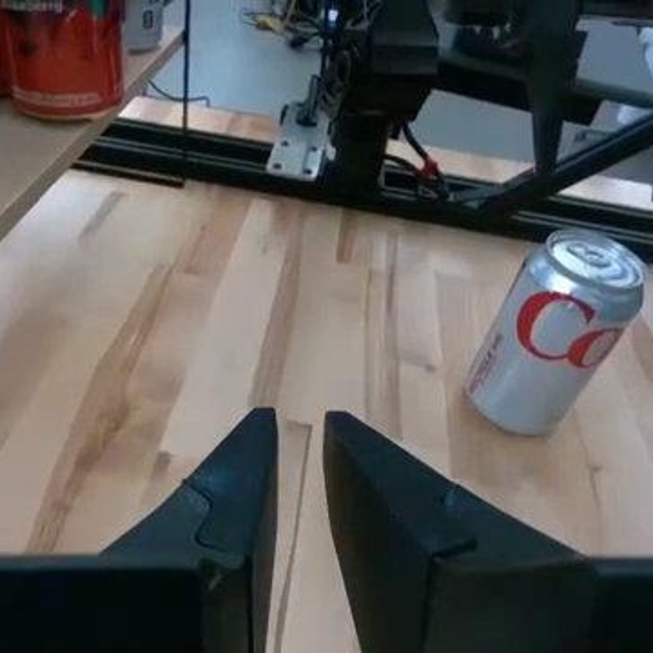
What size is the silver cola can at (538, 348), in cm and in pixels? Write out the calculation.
Actual size ≈ 13.2 cm
Edges: (488, 420), (614, 240)
Size in pixels = √((614 - 488)² + (420 - 240)²) = 220 px
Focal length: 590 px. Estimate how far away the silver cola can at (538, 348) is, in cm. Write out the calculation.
Distance from the camera = focal length × actual size / size in pixels = 590 × 13.2 / 220 = 35.4 cm
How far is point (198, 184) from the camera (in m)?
0.584
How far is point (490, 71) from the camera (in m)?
0.759
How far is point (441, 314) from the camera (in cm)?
47.1
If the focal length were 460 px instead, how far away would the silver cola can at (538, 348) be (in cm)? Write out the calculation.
Distance from the camera = focal length × actual size / size in pixels = 460 × 13.2 / 220 = 27.6 cm
